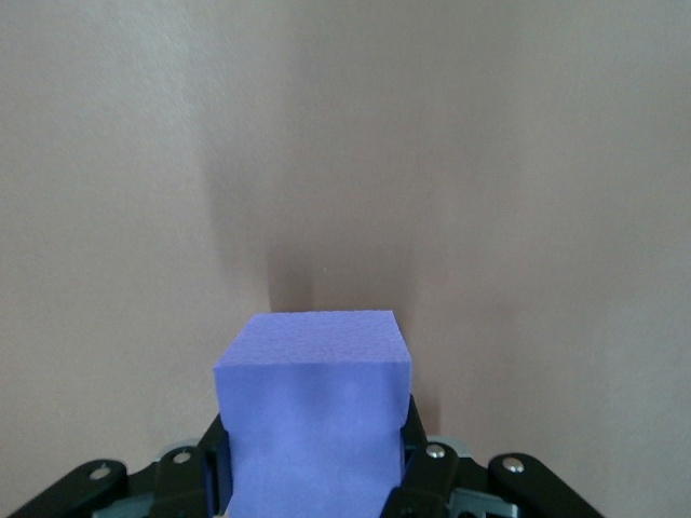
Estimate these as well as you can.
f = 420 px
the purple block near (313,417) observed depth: 12.7 centimetres
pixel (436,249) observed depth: 20.6 centimetres
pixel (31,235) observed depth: 18.6 centimetres
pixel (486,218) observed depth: 20.5 centimetres
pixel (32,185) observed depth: 18.3 centimetres
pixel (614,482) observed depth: 24.0 centimetres
